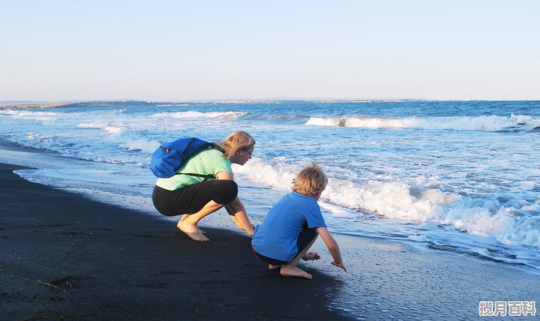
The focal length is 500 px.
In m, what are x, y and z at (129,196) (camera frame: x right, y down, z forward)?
(-2.02, 0.52, 7.13)

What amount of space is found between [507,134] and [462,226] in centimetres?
1633

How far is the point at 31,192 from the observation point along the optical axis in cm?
700

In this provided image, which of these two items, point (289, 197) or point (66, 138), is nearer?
point (289, 197)

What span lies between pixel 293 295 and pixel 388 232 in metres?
2.51

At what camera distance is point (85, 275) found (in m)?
3.42

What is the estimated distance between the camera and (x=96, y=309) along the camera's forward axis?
112 inches

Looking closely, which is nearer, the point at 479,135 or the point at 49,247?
the point at 49,247

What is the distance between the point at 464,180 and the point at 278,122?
28.3 m

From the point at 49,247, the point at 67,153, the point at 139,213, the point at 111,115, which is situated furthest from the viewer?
the point at 111,115

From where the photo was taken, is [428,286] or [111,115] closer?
[428,286]

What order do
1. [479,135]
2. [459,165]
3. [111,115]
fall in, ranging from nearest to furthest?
[459,165], [479,135], [111,115]

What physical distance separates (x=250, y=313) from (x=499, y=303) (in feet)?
5.62

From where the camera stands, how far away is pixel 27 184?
7875mm

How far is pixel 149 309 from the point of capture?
2.91 m

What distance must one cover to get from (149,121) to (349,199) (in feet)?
112

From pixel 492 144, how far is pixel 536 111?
23762 millimetres

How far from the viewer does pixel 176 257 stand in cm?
407

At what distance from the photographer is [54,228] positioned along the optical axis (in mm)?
4859

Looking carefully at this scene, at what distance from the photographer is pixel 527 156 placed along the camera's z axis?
11.5 metres

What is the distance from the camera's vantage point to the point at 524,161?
10.6 metres

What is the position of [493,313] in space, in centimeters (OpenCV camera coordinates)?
(143, 98, 317)

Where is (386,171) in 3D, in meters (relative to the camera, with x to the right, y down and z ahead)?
(2.22, 0.22, 9.48)
